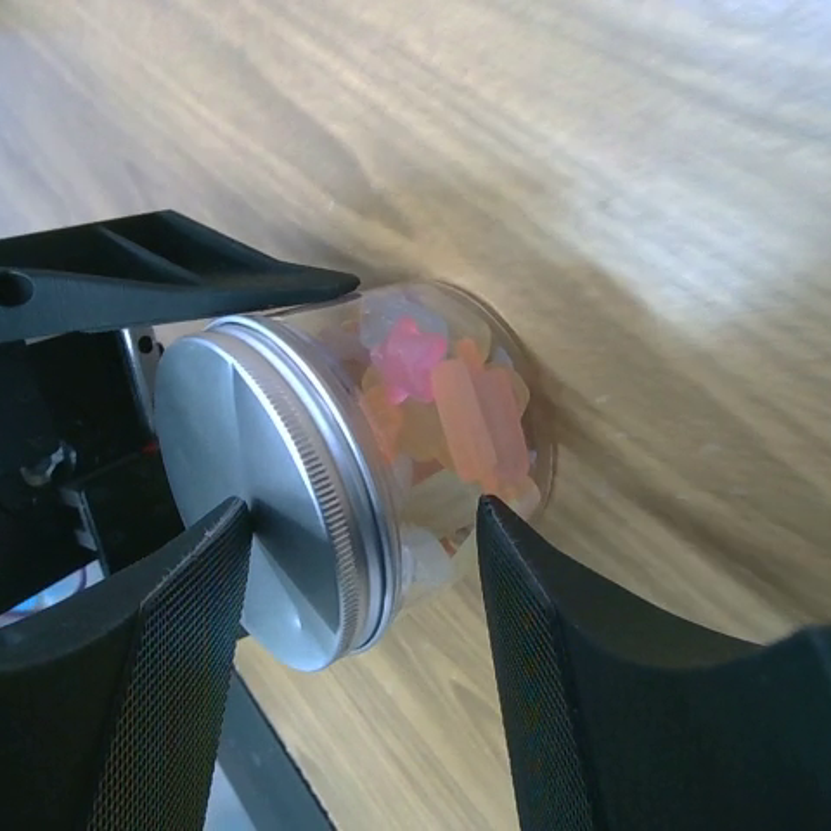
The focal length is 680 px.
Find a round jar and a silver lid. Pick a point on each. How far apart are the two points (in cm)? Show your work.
Round jar: at (359, 416), depth ≈ 13.3 cm
Silver lid: at (251, 425), depth ≈ 13.7 cm
Offset in the image plane ≈ 2.2 cm
Depth offset = 13.7 - 13.3 = 0.4 cm
Distance = √(offset in the image plane² + depth offset²) = √(2.2² + 0.4²) = 2.2 cm
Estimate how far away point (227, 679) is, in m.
0.12
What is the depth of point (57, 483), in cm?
21.1
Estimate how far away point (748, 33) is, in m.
0.11
